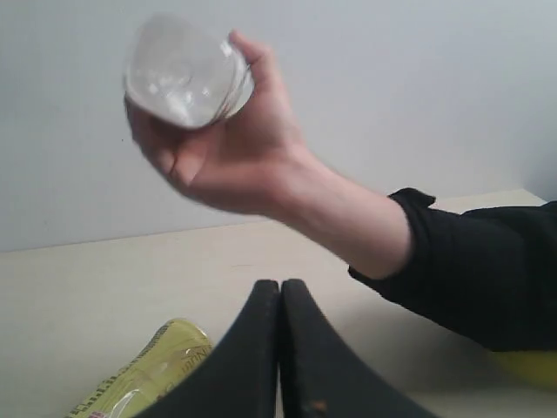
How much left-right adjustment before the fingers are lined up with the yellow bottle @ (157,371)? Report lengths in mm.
95 mm left
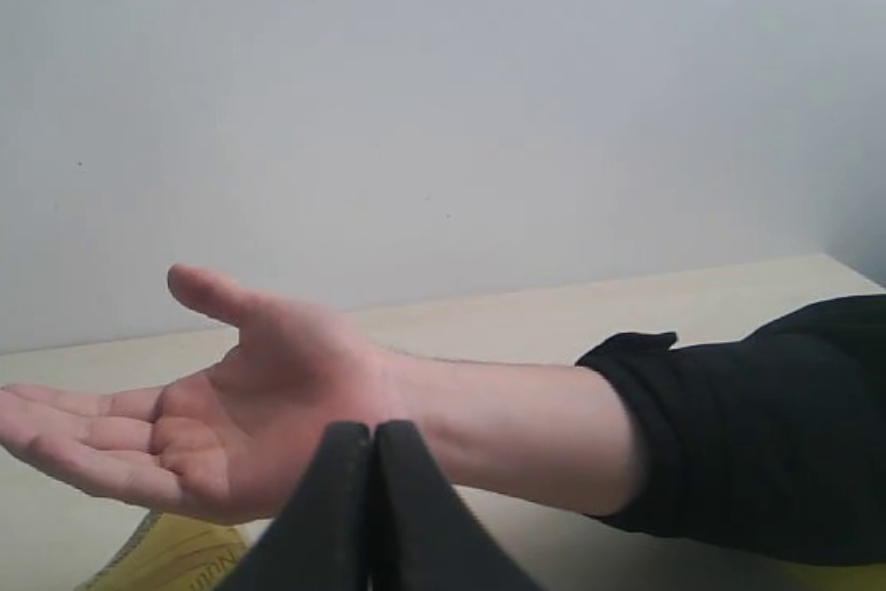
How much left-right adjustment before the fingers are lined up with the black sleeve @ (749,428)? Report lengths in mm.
146 mm right
